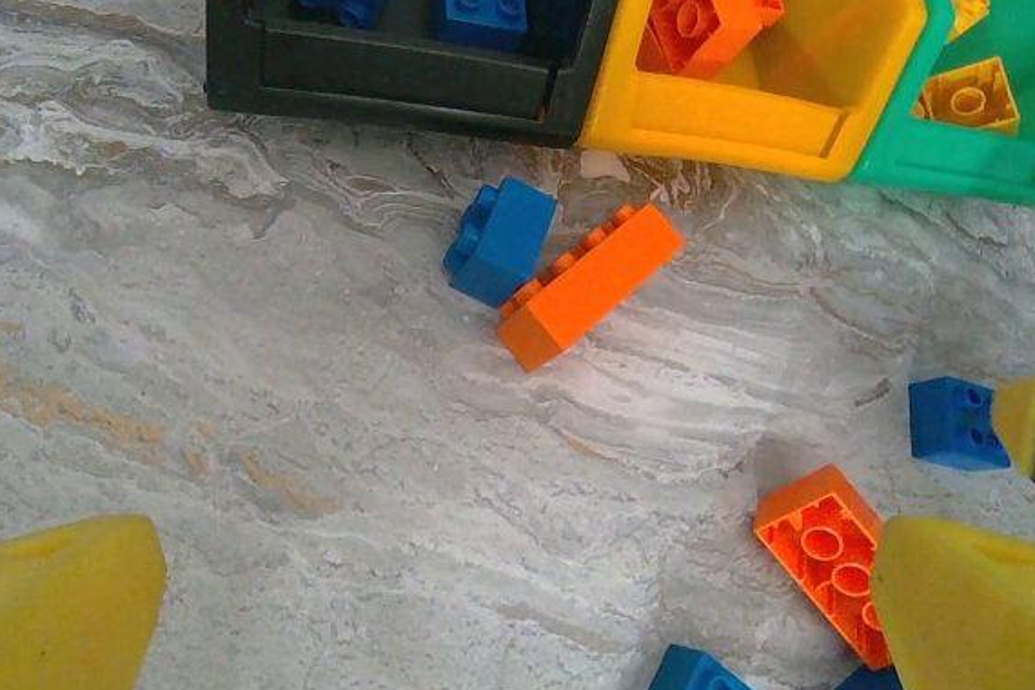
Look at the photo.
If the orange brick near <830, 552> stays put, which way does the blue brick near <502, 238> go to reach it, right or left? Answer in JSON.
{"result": "right"}
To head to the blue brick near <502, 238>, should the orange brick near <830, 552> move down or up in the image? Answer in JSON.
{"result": "up"}
